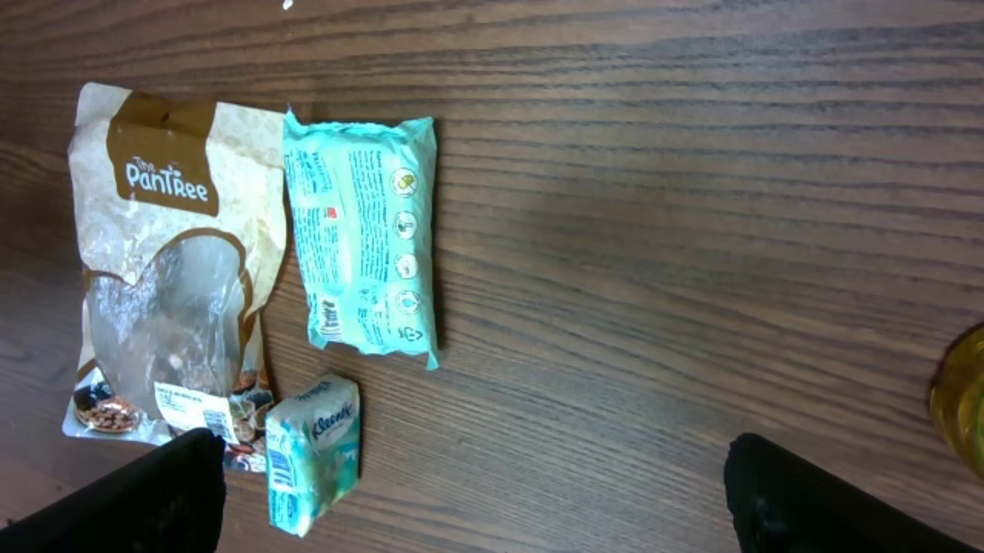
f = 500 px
Relative to the gripper, the small barcode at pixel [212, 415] is on the left.
In the image, the sideways direction toward the teal packet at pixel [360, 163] for the gripper is left.
Vertical direction of the teal packet from the small barcode in the frame: up
